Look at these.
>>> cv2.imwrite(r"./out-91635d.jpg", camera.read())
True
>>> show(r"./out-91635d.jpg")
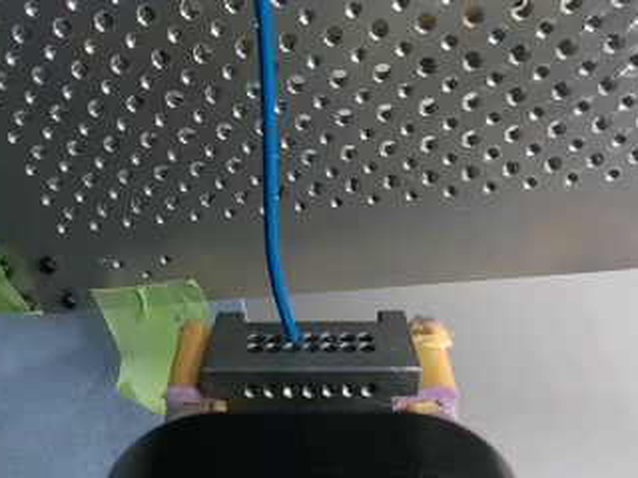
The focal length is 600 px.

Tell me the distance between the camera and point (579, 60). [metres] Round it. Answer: 0.27 m
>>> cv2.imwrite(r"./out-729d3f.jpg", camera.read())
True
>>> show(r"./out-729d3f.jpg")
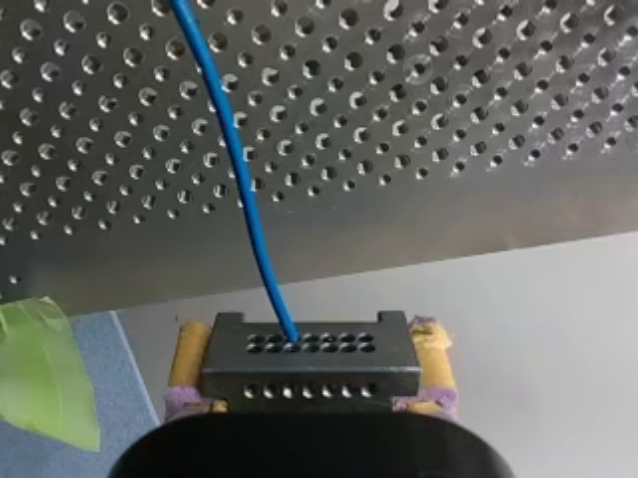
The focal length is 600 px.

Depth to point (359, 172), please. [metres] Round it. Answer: 0.33 m
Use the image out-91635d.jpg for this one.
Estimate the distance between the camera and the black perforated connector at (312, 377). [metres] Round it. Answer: 0.11 m
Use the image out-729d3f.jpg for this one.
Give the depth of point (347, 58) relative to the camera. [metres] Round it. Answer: 0.29 m
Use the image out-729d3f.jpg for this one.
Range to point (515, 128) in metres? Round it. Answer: 0.31 m
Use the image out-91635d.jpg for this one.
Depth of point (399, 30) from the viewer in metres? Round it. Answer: 0.27 m
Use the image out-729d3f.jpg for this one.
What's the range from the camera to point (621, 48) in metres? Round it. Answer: 0.29 m
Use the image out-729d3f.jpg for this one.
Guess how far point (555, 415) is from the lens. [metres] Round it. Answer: 0.51 m
